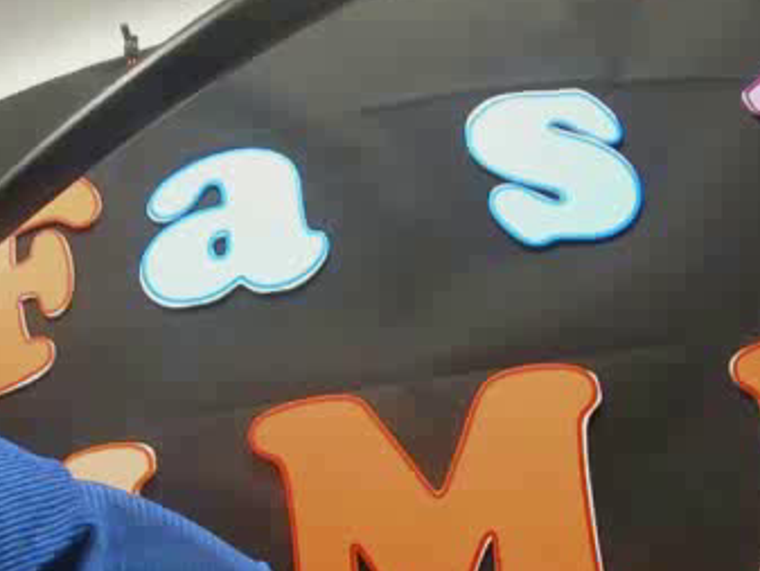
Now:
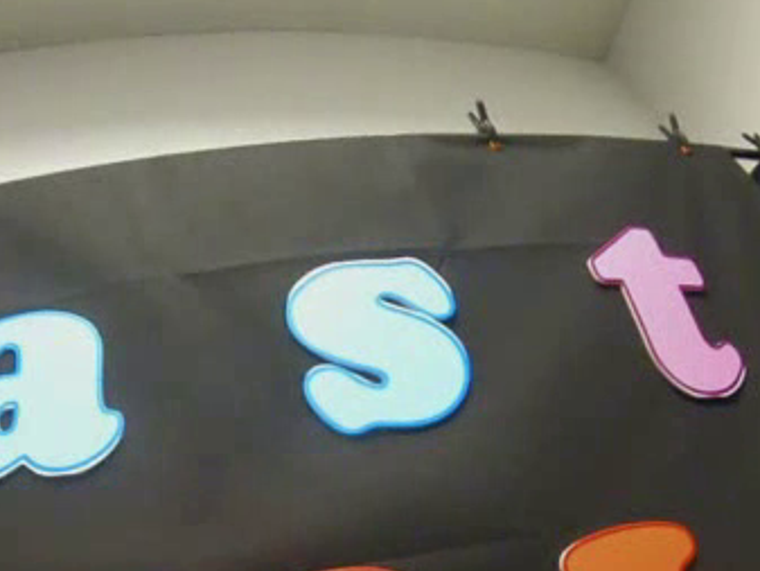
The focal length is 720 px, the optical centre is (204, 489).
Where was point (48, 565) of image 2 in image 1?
[269, 371]
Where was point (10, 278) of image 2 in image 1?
[200, 123]
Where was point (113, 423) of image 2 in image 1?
[318, 242]
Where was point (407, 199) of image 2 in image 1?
[564, 35]
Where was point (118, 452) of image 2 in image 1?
[325, 267]
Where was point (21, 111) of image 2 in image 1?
out of view
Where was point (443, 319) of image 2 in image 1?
[611, 143]
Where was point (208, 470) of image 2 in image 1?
[412, 283]
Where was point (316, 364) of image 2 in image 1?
[498, 184]
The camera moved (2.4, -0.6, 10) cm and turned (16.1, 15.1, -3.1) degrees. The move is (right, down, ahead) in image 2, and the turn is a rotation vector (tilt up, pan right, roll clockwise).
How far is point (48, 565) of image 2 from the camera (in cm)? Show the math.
Same point in image 1: (269, 371)
Lens distortion: too large to triangulate
Depth by eye: about 71.1 cm
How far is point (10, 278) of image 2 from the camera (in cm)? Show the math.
Same point in image 1: (200, 123)
Lens distortion: too large to triangulate
Depth by eye: about 89.8 cm
